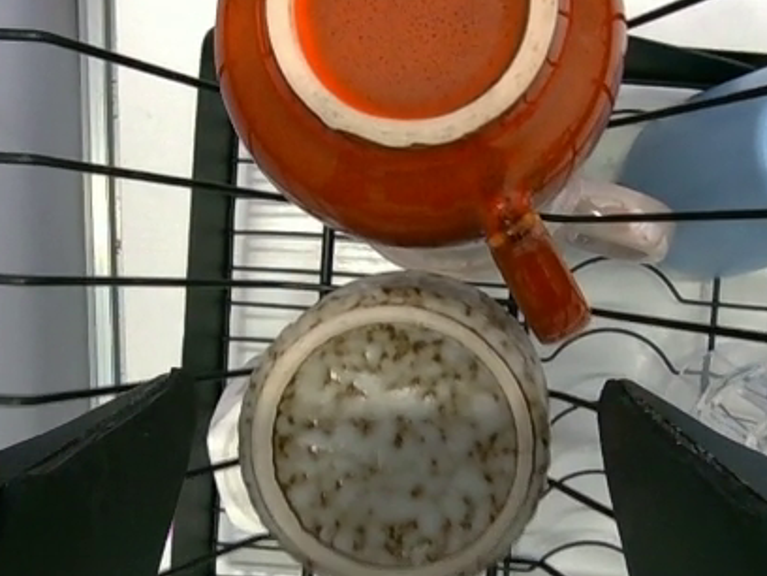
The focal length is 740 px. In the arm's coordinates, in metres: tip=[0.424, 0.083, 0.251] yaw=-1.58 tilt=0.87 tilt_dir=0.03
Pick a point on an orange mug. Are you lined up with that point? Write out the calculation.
Orange mug: pixel (418, 55)
Where the gripper would land if lowered vertically: (395, 390)
Error right in the picture ≈ 0.005 m
Error up in the picture ≈ 0.061 m
Picture right, in the arm's axes = (cos(yaw), sin(yaw)) = (cos(-1.58), sin(-1.58)) = (-0.009, -1.000)
Picture up, in the arm's axes = (-sin(yaw), cos(yaw)) = (1.000, -0.009)
Move = error right × picture right + error up × picture up = 0.005 × (-0.009, -1.000) + 0.061 × (1.000, -0.009) = (0.061, -0.006) m
Goal = tip + move = (0.424, 0.083) + (0.061, -0.006) = (0.485, 0.077) m
Distance to move = √(0.061² + (-0.006)²) = 0.061 m
Lined up (within 0.02 m)? 0.061 ≥ 0.02, so no
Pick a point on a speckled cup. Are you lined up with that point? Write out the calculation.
Speckled cup: pixel (395, 460)
Where the gripper would land if lowered vertically: (395, 390)
Error right in the picture ≈ 0.000 m
Error up in the picture ≈ -0.015 m
Picture right, in the arm's axes = (cos(yaw), sin(yaw)) = (cos(-1.58), sin(-1.58)) = (-0.009, -1.000)
Picture up, in the arm's axes = (-sin(yaw), cos(yaw)) = (1.000, -0.009)
Move = error right × picture right + error up × picture up = 0.000 × (-0.009, -1.000) + (-0.015) × (1.000, -0.009) = (-0.015, 0.000) m
Goal = tip + move = (0.424, 0.083) + (-0.015, 0.000) = (0.409, 0.083) m
Distance to move = √((-0.015)² + 0.000²) = 0.015 m
Lined up (within 0.02 m)? 0.015 < 0.02, so yes
